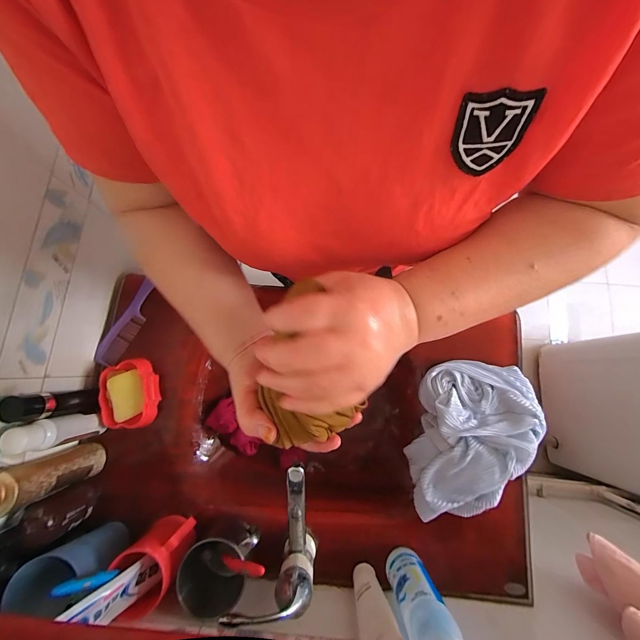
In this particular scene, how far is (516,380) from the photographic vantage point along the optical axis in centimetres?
51.1

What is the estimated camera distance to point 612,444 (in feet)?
3.243

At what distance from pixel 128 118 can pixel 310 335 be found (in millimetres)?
181

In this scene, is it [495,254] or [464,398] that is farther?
[464,398]

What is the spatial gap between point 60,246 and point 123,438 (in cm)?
35.3

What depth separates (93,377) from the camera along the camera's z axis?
0.544m

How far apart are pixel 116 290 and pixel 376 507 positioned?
2.147ft

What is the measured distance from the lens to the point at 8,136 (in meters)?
0.369

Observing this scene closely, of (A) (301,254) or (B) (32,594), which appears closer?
(A) (301,254)

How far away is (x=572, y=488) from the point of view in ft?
3.202

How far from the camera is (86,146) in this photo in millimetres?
233

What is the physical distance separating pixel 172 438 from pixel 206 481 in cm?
10.1

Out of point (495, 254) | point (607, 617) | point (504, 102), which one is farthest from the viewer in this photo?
point (607, 617)

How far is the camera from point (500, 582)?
18.71 inches

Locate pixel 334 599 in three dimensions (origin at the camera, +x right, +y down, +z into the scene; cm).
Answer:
(2.4, 43.9, 46.0)

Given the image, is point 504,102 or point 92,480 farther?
point 92,480

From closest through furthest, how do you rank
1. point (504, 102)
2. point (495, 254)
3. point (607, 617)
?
point (504, 102), point (495, 254), point (607, 617)

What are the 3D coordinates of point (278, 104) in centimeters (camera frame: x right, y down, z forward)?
(-2.6, -13.7, 18.1)

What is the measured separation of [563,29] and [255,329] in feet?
1.017

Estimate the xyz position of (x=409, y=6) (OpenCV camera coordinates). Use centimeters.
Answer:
(4.6, -15.9, 14.3)

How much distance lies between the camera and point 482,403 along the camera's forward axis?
50.3cm

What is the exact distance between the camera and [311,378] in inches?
7.66

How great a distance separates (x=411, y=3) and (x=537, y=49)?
0.070m
